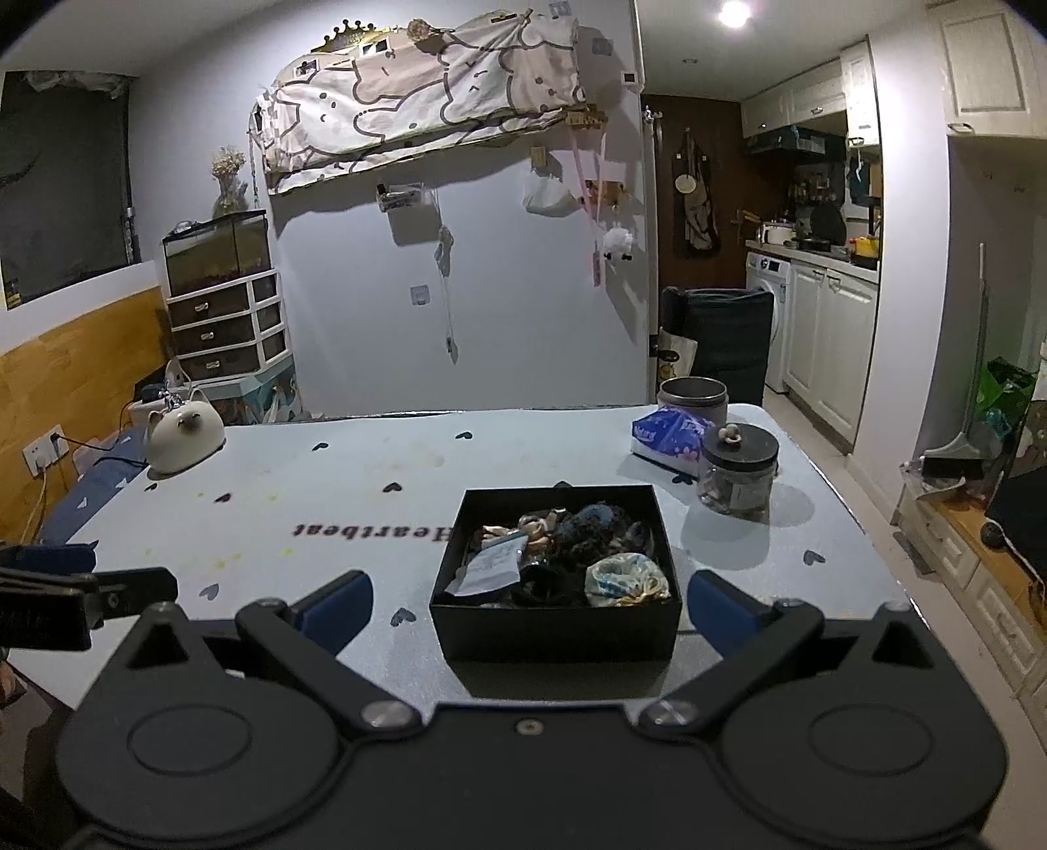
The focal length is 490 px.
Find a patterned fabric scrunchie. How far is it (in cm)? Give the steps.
Location: (624, 576)
Edge pixels: (584, 586), (663, 573)
Size in pixels = √((663 - 584)² + (586 - 573)²) = 80 px
Physical size ≈ 6.6 cm
Depth = focal length × physical size / size in pixels = 490 × 6.6 / 80 = 40.4 cm
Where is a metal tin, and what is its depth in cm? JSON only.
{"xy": [692, 395], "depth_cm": 75.6}
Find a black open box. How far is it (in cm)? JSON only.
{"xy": [557, 631], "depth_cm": 36.1}
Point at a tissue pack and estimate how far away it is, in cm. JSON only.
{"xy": [667, 434], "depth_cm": 64.6}
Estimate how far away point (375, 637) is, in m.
0.421
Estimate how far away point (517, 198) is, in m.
1.223
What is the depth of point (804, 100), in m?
1.802
